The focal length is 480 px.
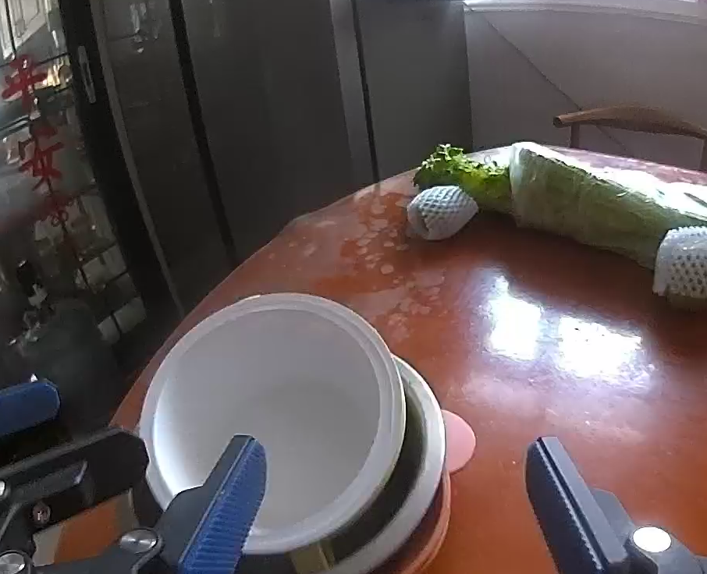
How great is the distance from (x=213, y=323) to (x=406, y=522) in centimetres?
11.7

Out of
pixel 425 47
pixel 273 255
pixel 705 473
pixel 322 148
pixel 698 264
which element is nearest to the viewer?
pixel 705 473

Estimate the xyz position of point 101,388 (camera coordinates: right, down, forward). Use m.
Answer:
(-0.805, 0.306, 1.358)

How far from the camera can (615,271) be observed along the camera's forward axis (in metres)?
0.39

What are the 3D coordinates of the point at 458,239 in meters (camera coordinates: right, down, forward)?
(0.105, -0.048, 0.479)

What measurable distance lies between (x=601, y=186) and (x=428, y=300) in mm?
186

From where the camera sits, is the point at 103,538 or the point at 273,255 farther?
the point at 273,255

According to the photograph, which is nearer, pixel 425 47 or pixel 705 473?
pixel 705 473

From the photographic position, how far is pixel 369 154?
1.02 metres

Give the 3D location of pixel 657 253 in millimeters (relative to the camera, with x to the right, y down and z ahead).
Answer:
(243, -31, 332)

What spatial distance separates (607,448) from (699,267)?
168 mm

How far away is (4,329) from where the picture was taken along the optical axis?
1281 mm

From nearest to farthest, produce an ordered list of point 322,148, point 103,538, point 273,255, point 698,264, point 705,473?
point 705,473 → point 103,538 → point 698,264 → point 273,255 → point 322,148

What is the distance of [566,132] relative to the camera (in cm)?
126.9

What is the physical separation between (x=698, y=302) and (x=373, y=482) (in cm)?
31.0

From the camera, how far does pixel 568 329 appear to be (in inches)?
13.13

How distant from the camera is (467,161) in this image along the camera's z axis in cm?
49.8

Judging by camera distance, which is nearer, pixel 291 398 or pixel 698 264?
pixel 291 398

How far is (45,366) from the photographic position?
47.85 inches

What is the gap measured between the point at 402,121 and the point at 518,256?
748 mm

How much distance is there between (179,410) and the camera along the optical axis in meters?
0.19

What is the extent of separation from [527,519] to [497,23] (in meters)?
1.39

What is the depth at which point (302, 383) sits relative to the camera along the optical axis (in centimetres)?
22.4
